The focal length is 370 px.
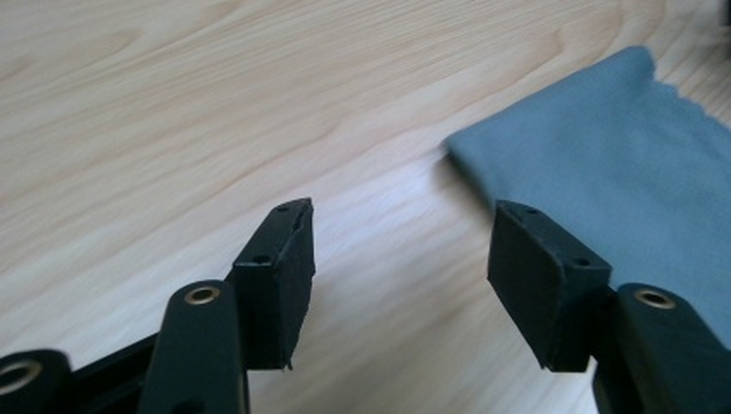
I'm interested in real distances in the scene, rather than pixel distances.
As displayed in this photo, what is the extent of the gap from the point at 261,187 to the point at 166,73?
0.07m

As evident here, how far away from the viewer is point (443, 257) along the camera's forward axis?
124 mm

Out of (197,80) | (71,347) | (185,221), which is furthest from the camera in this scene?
(197,80)

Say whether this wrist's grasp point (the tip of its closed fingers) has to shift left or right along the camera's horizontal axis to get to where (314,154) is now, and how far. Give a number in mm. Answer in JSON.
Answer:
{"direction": "left", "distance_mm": 29}

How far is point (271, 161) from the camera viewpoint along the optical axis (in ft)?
0.45

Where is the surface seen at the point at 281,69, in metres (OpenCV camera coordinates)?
(-0.036, -0.060, 0.163)

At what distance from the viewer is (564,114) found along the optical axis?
152 mm

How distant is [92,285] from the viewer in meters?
0.11

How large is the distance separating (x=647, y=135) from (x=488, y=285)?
0.10 metres

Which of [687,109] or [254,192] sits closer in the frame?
[254,192]

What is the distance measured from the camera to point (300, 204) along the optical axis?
9.3 cm

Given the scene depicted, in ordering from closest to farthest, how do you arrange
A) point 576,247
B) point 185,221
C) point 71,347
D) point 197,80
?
point 576,247
point 71,347
point 185,221
point 197,80

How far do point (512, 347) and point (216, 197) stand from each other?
0.11m

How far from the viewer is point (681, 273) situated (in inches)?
5.01

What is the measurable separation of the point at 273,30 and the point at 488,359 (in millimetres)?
165

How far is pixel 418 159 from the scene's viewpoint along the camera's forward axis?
14.4 cm

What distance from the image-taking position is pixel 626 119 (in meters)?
0.16

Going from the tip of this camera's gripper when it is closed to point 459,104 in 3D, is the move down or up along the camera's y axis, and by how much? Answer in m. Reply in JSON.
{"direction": "up", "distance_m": 0.051}

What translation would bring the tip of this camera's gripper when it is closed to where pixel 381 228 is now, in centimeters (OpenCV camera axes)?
(-0.5, 0.1, 1.6)

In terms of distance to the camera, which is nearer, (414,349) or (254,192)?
(414,349)

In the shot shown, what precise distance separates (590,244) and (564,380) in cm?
4.8

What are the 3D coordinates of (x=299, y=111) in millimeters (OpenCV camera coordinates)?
(-26, -39, 152)

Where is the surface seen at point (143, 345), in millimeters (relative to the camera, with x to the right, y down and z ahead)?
(-37, 24, 63)

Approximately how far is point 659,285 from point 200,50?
0.658ft

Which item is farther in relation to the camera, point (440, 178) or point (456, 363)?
point (440, 178)

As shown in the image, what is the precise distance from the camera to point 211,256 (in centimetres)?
11.8

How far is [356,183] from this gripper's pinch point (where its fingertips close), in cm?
3.1
